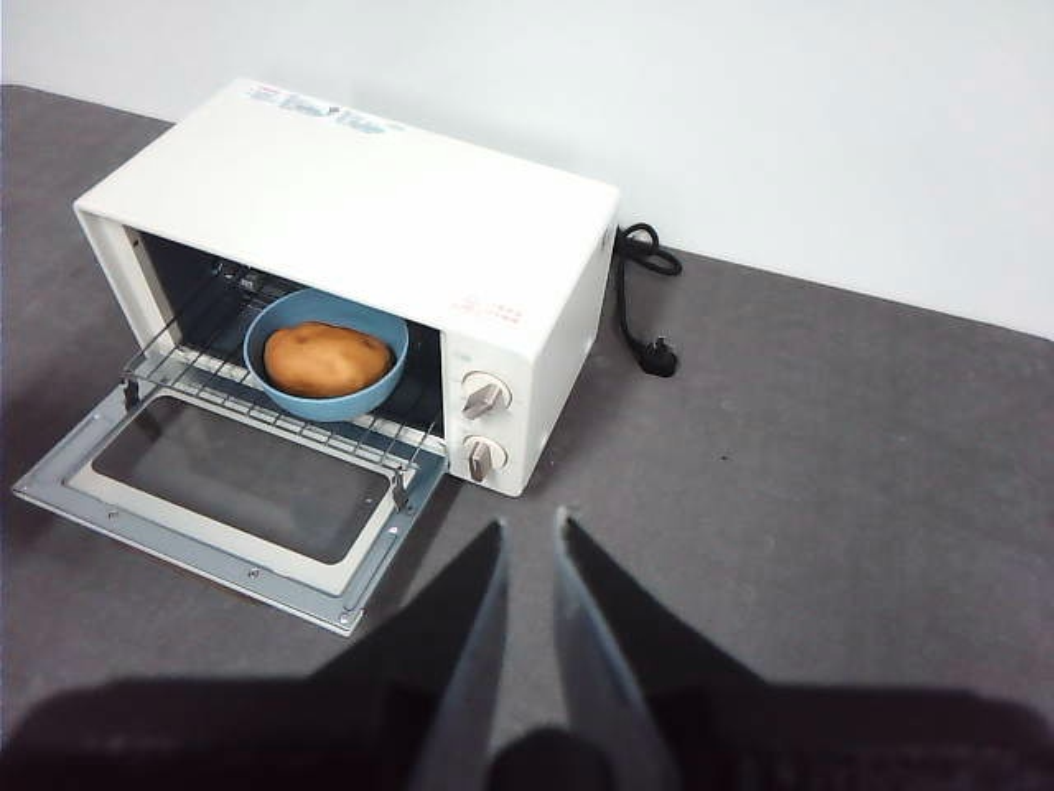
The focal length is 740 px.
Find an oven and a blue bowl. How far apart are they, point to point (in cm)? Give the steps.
Oven: pixel (275, 193), depth ≈ 55.8 cm
Blue bowl: pixel (305, 305), depth ≈ 57.0 cm
Gap in the image plane ≈ 8.5 cm
Depth gap = 57.0 − 55.8 = 1.2 cm
Straight-line distance = √(gap in the image plane² + depth gap²) = √(8.5² + 1.2²) = 8.6 cm
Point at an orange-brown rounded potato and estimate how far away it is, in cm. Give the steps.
Location: (313, 358)
Edge pixels: (264, 359), (391, 359)
Apparent size = 391 − 264 = 127 px
Physical size ≈ 9.2 cm
Distance = focal length × physical size ÷ apparent size = 740 × 9.2 ÷ 127 = 53.6 cm
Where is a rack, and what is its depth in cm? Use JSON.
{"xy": [191, 358], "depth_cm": 64.7}
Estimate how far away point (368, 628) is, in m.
0.565
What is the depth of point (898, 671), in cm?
57.5
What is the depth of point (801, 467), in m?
0.695
